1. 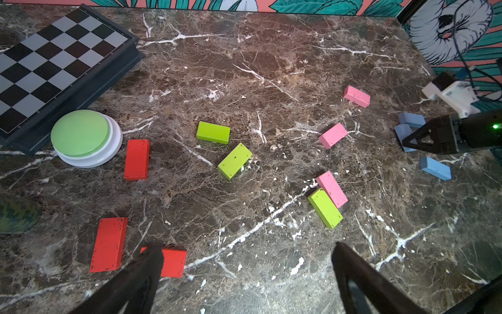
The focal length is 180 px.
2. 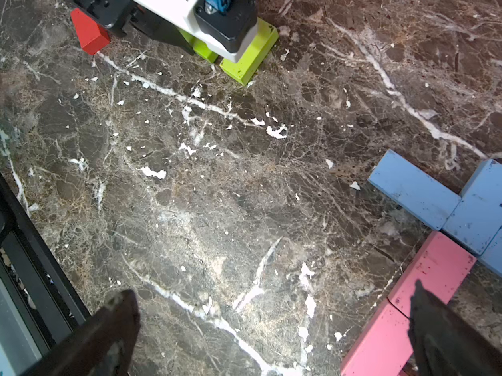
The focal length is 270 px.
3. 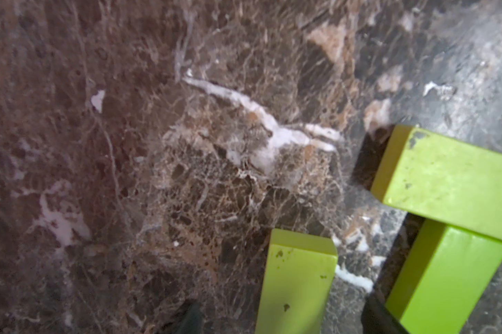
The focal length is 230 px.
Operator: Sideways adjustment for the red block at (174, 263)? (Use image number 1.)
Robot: Left 3.9 inches.
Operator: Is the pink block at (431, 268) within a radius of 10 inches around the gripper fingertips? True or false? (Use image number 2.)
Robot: True.
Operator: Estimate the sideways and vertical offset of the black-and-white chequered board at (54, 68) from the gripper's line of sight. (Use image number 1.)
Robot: Left 12.1 inches, then up 2.9 inches.
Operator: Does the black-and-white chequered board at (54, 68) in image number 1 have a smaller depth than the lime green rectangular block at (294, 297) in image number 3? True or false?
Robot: False.
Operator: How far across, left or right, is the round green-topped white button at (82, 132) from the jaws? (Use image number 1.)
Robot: Left 9.5 inches.
